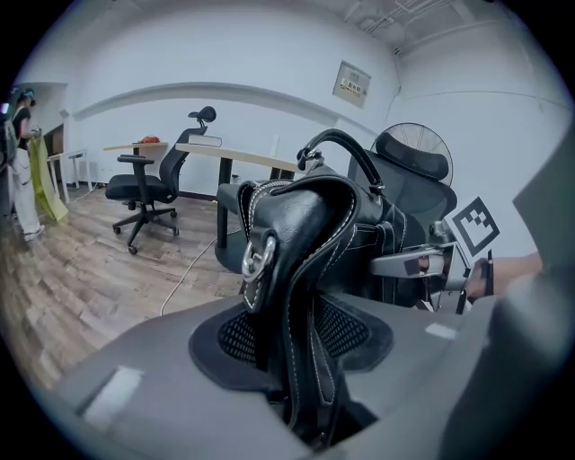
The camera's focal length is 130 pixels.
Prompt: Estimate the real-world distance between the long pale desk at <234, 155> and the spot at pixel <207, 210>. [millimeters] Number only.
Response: 1355

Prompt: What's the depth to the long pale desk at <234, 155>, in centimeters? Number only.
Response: 34.4

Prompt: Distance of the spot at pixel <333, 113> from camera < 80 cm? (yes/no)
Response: No.

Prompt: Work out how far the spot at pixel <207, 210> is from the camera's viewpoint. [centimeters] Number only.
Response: 144.2

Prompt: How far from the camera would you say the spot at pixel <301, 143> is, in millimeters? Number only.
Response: 1477

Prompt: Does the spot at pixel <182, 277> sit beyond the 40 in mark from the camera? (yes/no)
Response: No.

